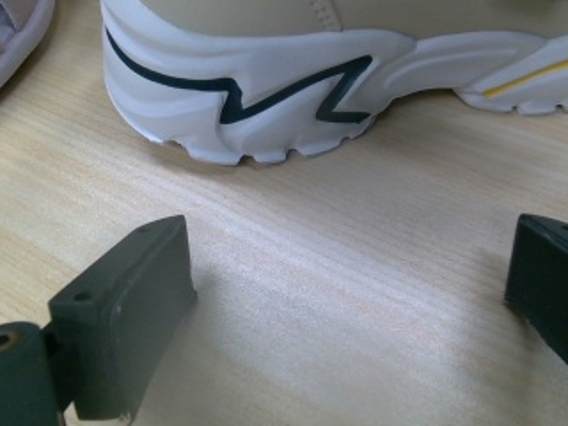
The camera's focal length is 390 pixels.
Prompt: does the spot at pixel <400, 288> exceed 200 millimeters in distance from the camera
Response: no

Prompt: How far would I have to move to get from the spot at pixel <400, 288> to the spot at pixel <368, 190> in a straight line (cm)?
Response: 3.1

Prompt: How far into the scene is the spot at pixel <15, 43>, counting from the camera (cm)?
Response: 14.1

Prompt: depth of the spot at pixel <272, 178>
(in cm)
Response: 11.9

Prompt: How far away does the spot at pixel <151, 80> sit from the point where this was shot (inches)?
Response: 4.1

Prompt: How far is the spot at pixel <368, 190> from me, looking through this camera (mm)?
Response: 114

